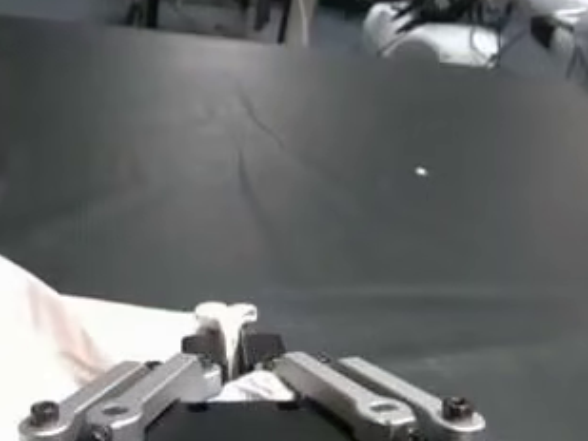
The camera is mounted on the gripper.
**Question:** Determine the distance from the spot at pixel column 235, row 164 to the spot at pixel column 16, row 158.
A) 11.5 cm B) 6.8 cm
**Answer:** A

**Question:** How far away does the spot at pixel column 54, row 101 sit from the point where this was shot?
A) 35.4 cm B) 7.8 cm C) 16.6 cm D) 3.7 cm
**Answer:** A

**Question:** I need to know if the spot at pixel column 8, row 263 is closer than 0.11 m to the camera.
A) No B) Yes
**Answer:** A

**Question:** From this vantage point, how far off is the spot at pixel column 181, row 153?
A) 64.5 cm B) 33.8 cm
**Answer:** B

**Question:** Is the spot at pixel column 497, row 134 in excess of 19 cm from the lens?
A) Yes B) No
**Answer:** A

